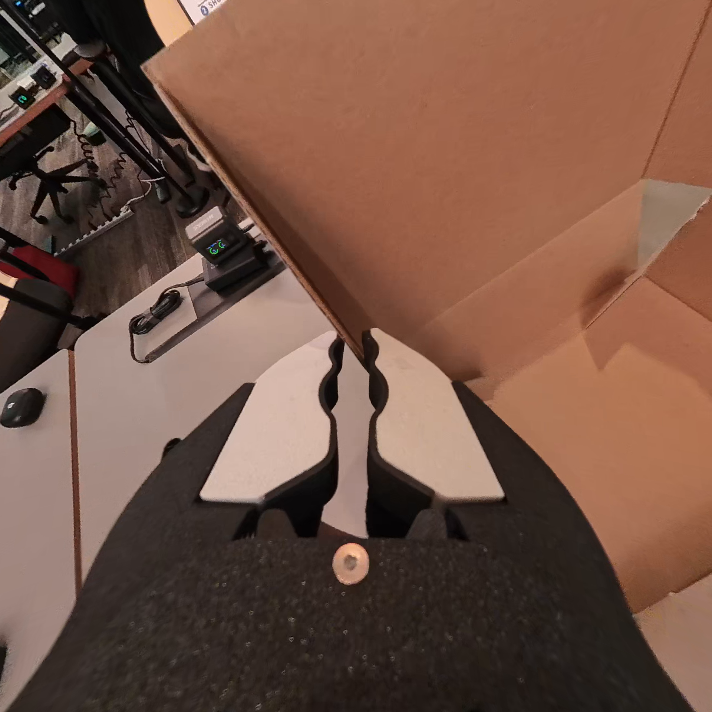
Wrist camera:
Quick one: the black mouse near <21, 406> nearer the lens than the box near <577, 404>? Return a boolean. False
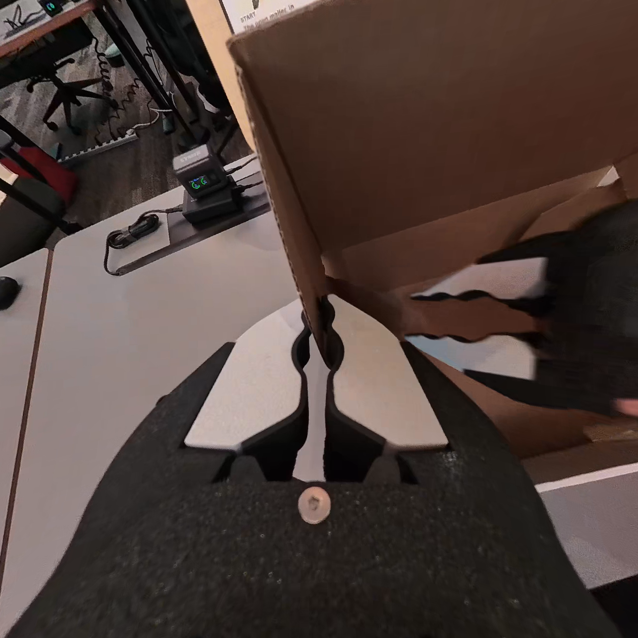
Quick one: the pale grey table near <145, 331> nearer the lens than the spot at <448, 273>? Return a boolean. False
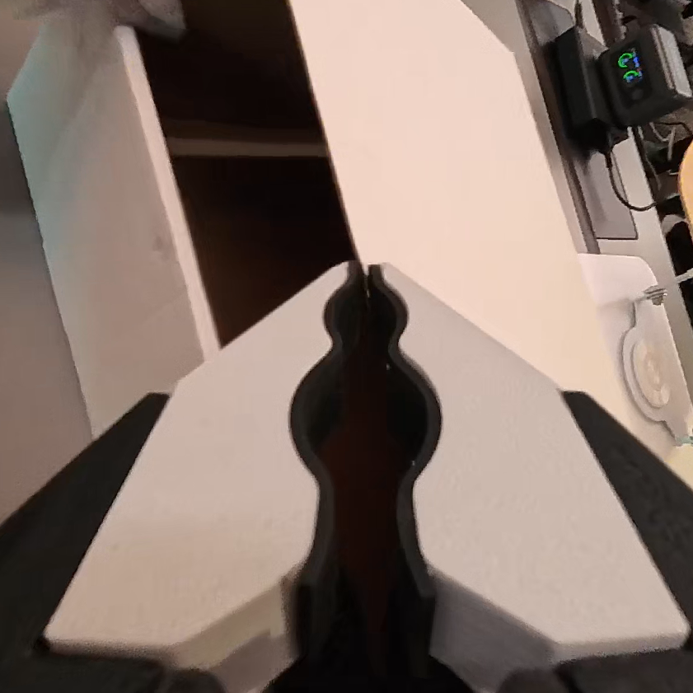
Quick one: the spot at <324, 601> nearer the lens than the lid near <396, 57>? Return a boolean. True
